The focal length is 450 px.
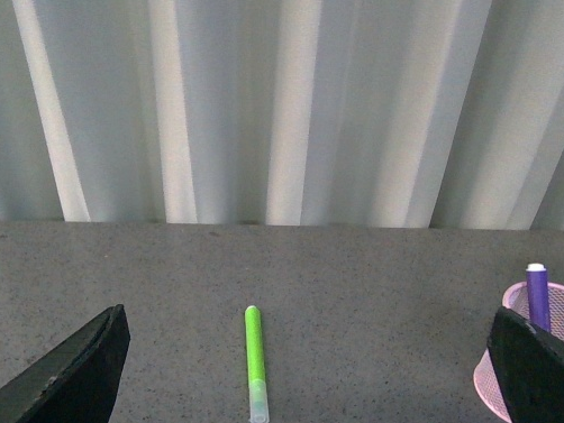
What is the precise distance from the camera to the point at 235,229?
65.3 cm

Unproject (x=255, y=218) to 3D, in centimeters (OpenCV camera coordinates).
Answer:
(-4.1, 1.1, 69.3)

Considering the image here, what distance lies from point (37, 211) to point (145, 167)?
18.8 cm

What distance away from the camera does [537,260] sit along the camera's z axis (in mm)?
625

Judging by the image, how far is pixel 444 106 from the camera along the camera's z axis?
0.57 metres

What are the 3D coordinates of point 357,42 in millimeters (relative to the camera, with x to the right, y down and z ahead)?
(93, -209, 565)

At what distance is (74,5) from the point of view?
0.51 meters

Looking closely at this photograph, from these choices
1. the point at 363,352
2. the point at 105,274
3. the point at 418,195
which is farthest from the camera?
the point at 418,195

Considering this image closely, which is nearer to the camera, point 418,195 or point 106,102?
point 106,102

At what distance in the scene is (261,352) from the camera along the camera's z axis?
0.43 m

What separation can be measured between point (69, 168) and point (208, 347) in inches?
12.63

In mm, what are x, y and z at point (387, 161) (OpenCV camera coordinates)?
(148, -71, 643)

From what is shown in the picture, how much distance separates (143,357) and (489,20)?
0.56 m

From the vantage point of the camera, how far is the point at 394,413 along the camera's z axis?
39.4 cm

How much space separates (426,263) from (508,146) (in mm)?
194

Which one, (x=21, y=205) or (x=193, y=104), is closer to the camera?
(x=193, y=104)

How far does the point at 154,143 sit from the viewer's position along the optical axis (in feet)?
2.06

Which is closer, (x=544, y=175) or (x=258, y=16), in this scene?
(x=258, y=16)

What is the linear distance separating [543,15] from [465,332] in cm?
38.1

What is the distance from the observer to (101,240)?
605mm

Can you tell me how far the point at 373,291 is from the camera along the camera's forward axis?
0.54 meters

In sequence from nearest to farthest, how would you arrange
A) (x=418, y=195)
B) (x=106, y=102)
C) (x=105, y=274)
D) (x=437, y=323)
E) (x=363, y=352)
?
(x=363, y=352) → (x=437, y=323) → (x=105, y=274) → (x=106, y=102) → (x=418, y=195)

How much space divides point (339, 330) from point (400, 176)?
10.18 inches
